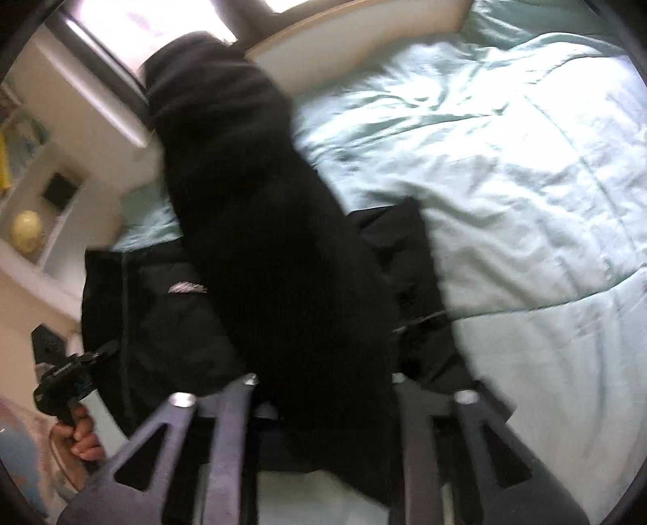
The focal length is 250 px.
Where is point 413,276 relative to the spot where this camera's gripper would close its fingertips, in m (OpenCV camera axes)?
(0.110, -0.025, 0.158)

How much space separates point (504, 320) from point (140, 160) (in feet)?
4.25

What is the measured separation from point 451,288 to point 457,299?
1.6 cm

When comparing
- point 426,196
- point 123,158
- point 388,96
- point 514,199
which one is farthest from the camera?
point 123,158

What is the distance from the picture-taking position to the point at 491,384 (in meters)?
0.19

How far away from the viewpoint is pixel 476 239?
0.26 meters

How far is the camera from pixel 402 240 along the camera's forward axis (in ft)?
1.04

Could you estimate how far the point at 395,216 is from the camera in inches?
13.40

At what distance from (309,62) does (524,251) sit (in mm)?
711

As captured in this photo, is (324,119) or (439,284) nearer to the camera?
(439,284)

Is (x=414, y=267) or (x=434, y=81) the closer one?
(x=414, y=267)

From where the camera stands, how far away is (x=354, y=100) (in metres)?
0.52

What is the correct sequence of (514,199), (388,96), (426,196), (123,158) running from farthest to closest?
(123,158), (388,96), (426,196), (514,199)

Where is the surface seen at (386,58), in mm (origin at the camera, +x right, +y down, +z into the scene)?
(173, -556, 471)

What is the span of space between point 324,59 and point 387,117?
31.8 centimetres

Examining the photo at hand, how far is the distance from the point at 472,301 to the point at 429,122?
349 mm

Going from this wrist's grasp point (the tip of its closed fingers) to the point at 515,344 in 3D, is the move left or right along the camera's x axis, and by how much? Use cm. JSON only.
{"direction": "right", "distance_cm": 20.0}

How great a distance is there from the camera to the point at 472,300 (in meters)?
0.24

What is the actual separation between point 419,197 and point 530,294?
0.21 metres

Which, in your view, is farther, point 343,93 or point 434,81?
point 343,93

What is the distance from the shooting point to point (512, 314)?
204 millimetres

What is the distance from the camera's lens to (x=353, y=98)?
0.52m

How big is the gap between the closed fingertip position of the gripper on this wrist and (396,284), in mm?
189

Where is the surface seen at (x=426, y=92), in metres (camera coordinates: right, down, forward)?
(0.237, -0.394, 0.420)

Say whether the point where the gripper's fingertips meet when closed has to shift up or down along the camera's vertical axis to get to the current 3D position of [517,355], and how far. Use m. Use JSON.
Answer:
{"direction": "down", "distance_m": 0.054}

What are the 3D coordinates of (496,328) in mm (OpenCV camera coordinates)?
(188, 66, 212)

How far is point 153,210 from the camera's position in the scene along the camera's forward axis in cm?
90.9
